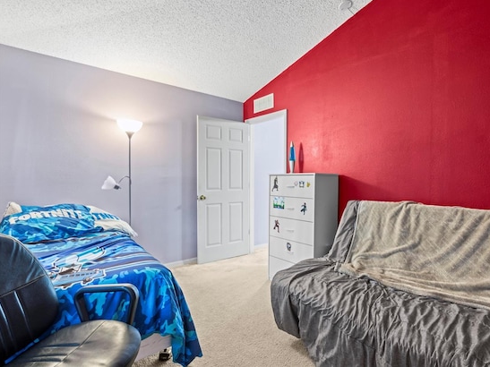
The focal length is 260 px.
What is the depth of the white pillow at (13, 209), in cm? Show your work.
Edge pixels: (3, 215), (22, 210)
Real size ≈ 17.2 cm
Size in pixels = √((22 − 3)² + (215 − 210)²) = 20 px
Depth = focal length × real size ÷ size in pixels = 260 × 17.2 ÷ 20 = 223.6 cm
